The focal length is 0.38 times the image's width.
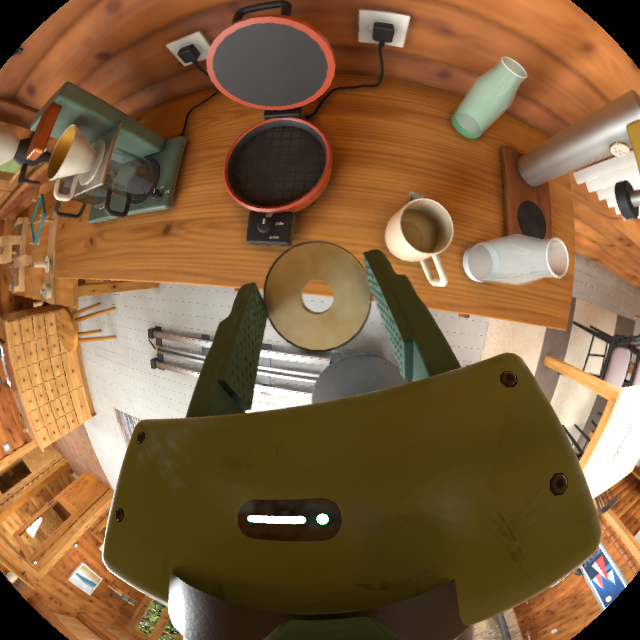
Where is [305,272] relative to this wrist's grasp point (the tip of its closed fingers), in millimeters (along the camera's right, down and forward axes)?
(-4, -1, -7)

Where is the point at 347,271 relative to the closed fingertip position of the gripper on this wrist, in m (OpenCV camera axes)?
(0.020, -0.001, -0.010)

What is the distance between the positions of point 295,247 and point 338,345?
0.06 m

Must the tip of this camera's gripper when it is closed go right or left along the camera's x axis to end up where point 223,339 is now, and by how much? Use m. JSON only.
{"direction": "left", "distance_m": 0.036}

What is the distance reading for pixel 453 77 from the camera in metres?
0.28

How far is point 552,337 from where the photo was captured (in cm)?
118.8

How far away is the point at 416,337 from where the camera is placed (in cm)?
7.1

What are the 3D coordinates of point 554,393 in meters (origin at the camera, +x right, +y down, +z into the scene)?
(1.865, 0.585, 1.247)

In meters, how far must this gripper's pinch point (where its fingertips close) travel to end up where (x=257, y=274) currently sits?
0.32

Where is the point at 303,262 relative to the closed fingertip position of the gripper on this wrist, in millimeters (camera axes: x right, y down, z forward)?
(-5, -6, -8)

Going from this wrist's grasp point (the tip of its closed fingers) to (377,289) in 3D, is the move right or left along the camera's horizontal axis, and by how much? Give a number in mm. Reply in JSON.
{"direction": "right", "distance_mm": 29}

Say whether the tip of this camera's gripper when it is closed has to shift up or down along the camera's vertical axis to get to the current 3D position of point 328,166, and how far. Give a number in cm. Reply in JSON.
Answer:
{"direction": "up", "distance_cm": 22.1}

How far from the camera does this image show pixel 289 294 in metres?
0.14

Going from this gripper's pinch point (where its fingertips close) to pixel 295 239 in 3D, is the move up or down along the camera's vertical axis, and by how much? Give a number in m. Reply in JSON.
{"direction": "up", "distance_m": 0.117}

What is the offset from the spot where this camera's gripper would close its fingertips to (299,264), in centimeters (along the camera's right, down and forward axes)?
(-0.7, -0.5, -0.8)

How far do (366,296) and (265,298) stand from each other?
2.36 inches

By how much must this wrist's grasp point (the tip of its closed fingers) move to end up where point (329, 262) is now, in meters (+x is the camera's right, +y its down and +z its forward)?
(0.010, -0.006, -0.010)

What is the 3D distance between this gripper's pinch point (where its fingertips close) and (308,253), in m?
0.01

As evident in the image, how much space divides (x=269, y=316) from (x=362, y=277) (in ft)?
0.19

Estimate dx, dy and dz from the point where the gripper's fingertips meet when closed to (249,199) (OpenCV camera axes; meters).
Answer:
(-0.118, -0.184, 0.236)
